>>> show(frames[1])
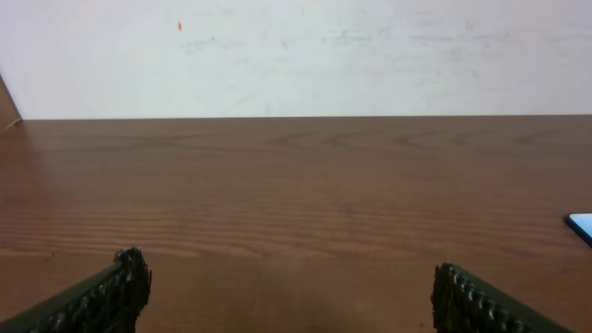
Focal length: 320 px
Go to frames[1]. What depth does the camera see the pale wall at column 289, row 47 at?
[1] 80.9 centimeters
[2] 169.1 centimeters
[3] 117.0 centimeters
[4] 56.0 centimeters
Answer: 4
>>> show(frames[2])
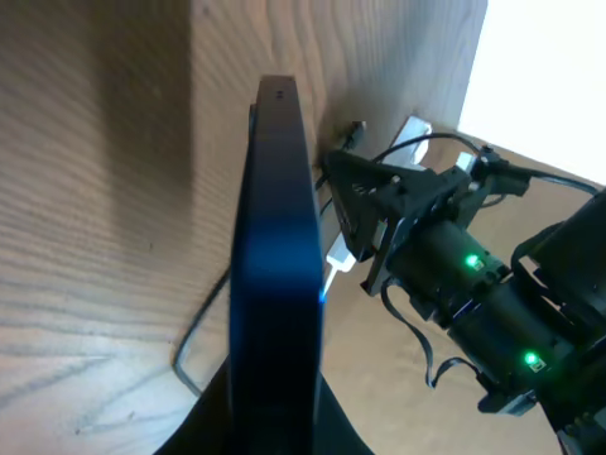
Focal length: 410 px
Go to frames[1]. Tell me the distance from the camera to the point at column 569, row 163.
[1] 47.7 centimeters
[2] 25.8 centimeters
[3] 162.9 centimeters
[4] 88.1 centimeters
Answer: 1
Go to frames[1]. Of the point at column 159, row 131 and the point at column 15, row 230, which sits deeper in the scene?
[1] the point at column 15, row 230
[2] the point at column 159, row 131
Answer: 2
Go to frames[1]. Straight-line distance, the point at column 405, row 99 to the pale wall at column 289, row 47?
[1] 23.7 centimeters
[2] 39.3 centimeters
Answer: 1
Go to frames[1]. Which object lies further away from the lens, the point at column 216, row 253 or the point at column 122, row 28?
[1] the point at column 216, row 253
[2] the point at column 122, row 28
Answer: 2
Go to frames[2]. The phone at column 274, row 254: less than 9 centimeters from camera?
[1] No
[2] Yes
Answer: 2
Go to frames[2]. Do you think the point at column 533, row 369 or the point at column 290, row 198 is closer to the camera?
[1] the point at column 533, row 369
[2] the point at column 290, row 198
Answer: 2
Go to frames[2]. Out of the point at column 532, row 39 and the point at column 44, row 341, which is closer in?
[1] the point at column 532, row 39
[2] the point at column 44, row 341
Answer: 2
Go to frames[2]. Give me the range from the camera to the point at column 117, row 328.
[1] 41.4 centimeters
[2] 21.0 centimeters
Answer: 2
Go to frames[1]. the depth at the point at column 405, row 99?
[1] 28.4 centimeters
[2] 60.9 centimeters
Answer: 2
